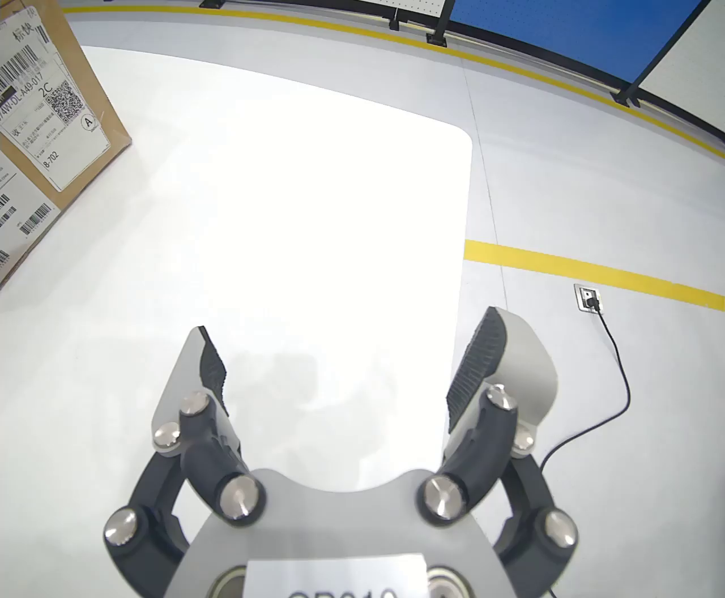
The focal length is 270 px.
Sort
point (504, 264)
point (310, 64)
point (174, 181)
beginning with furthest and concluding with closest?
1. point (310, 64)
2. point (504, 264)
3. point (174, 181)

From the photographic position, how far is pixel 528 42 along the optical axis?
1.639 meters

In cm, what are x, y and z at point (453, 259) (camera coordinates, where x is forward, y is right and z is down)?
(28.5, 10.4, -4.3)

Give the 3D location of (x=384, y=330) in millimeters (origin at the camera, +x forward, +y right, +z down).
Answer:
(246, 28, 27)

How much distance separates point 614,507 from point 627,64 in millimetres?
2647

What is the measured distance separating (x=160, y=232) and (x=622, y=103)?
115.65 inches

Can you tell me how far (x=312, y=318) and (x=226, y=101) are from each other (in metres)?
0.307

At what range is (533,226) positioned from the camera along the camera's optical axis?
45.29 inches

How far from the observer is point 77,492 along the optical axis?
0.178m

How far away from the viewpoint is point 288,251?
26.4 centimetres

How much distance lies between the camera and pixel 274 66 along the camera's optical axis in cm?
141.1

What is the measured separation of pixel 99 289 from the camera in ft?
0.757

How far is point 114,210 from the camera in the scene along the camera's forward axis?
25.8 centimetres

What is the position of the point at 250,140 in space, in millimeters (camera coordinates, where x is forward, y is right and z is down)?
(310, -120, -187)

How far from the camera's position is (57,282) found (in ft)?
0.749

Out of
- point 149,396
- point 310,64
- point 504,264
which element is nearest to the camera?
point 149,396

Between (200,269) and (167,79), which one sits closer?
(200,269)

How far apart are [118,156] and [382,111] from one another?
1.036 ft

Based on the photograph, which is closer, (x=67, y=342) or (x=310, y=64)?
(x=67, y=342)

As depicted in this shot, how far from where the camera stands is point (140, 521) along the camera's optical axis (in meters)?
0.066

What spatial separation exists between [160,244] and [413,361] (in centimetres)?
25.5

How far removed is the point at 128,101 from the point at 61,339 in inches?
11.63

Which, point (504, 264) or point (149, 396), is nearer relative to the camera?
point (149, 396)
